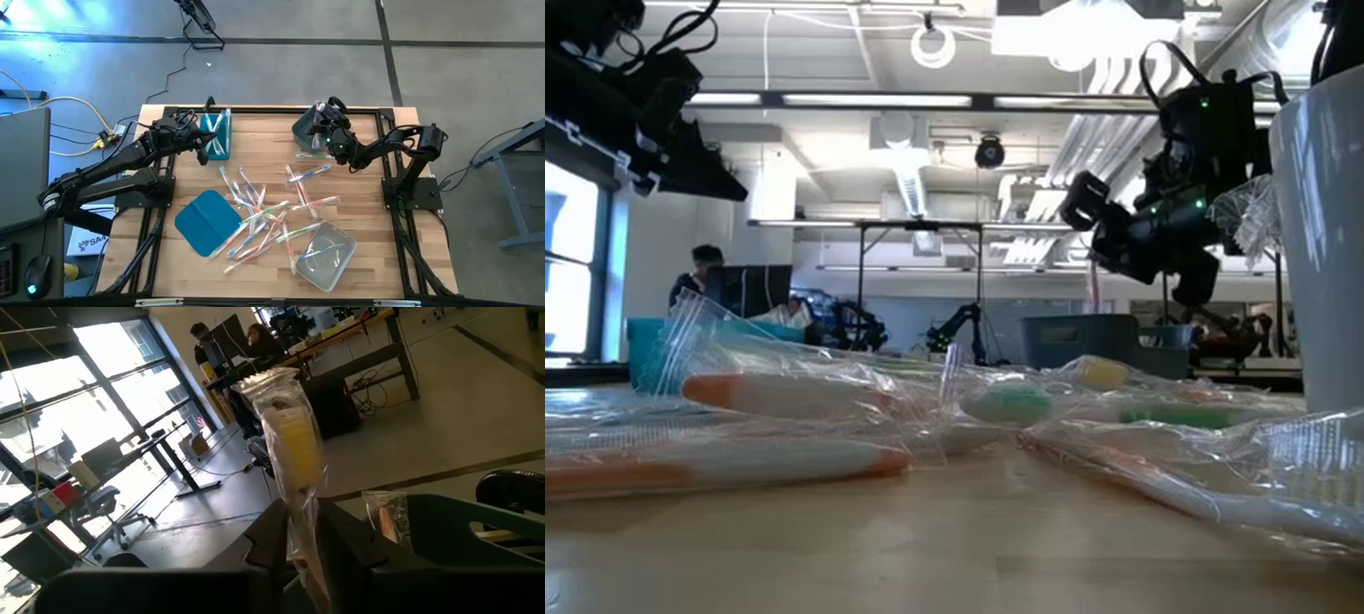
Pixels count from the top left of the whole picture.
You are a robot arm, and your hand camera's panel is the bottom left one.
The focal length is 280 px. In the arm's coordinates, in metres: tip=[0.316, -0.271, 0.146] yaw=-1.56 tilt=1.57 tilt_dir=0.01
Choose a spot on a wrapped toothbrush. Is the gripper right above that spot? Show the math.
Wrapped toothbrush: pixel (293, 453)
Spot straight below the gripper: (304, 507)
Gap right in the picture ≈ 0.007 m, after correcting for the viewing angle (in raw pixels, the point is left of the landing spot)
Gap up in the picture ≈ -0.001 m
Picture right, in the arm's axes = (cos(yaw), sin(yaw)) = (cos(-1.56), sin(-1.56)) = (0.011, -1.000)
Picture up, in the arm's axes = (-sin(yaw), cos(yaw)) = (1.000, 0.011)
Move = gap right × picture right + gap up × picture up = 0.007 × (0.011, -1.000) + (-0.001) × (1.000, 0.011) = (-0.001, -0.007) m
New position = tip + move = (0.316, -0.271) + (-0.001, -0.007) = (0.315, -0.278) m
Length of the move = √((-0.001)² + (-0.007)²) = 0.007 m
Lined up (within 0.02 m)? 0.007 < 0.02, so yes
